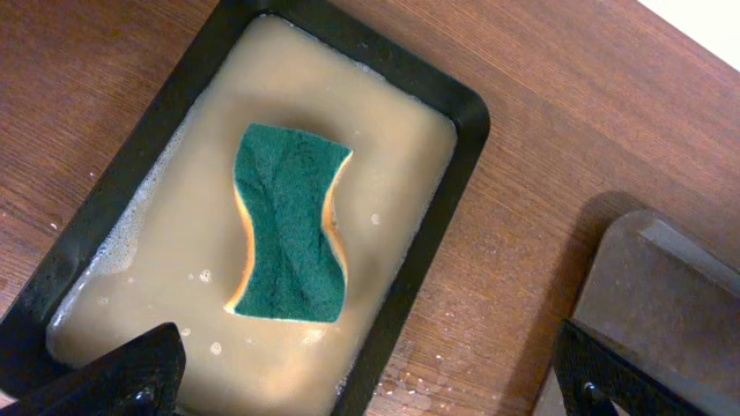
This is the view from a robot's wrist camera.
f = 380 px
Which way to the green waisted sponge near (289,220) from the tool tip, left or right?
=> Looks like left.
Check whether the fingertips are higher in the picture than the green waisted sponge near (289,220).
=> No.
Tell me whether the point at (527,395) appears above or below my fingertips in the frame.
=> In the frame, the point at (527,395) is below the fingertips.
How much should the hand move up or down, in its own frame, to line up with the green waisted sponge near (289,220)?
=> Shift 0.03 m down.
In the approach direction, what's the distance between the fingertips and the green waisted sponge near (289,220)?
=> About 0.13 m along the axis.
